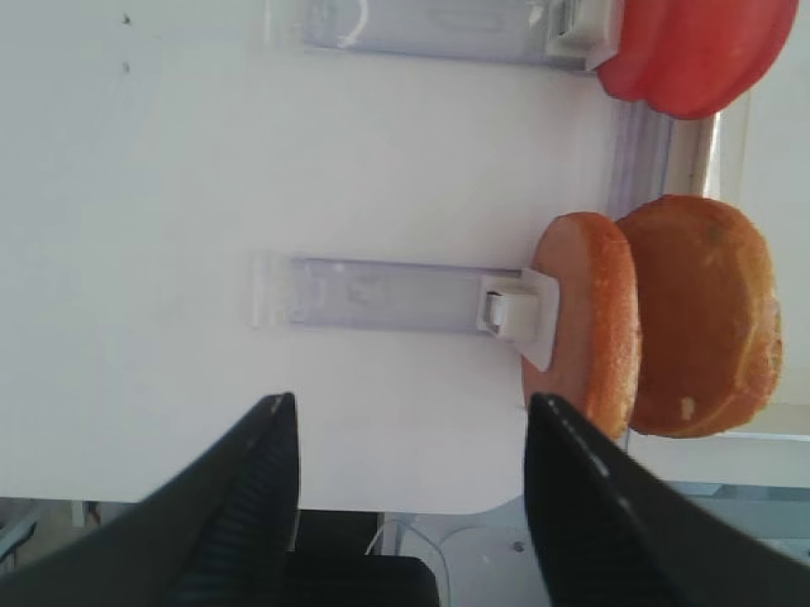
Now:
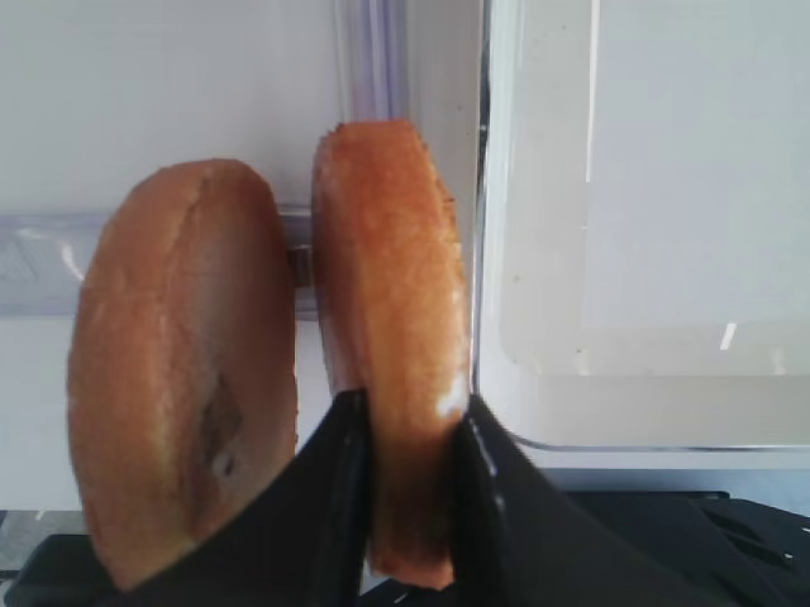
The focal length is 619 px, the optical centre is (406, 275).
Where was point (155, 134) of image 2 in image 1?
[491, 219]
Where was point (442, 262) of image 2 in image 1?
[754, 234]
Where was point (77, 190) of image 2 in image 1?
[434, 249]
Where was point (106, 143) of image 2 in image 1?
[462, 222]
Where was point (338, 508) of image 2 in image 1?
on the gripper
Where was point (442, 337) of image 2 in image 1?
[761, 263]
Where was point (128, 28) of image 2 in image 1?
[494, 162]
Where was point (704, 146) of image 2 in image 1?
[787, 251]
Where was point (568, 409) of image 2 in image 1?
hidden
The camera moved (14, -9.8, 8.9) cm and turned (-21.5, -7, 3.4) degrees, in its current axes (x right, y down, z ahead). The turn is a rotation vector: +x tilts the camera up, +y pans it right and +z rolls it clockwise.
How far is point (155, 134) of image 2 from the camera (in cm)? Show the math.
Same point in image 1: (491, 219)
Lens distortion: small
With the camera's turn undone = (491, 219) rotated by (21.5, 7, -3.4) degrees = (574, -50)
Shift in x = 574 - 155 = 419 px
Pixels from centre = 574 - 406 = 168 px
Depth = (focal length · move right - pixels from centre · move ahead) / shift = (619 · 14 - 168 · 8.9) / 419 = (8666 - 1495.2) / 419 = 7170.8 / 419 = 17.1 cm
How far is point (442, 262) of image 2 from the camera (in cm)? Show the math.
Same point in image 1: (754, 234)
Lens distortion: small
With the camera's turn undone = (754, 234) rotated by (21.5, 7, -3.4) degrees = (900, -62)
Shift in x = 900 - 442 = 458 px
Pixels from centre = 900 - 406 = 494 px
Depth = (focal length · move right - pixels from centre · move ahead) / shift = (619 · 14 - 494 · 8.9) / 458 = (8666 - 4396.6) / 458 = 4269.4 / 458 = 9.3 cm
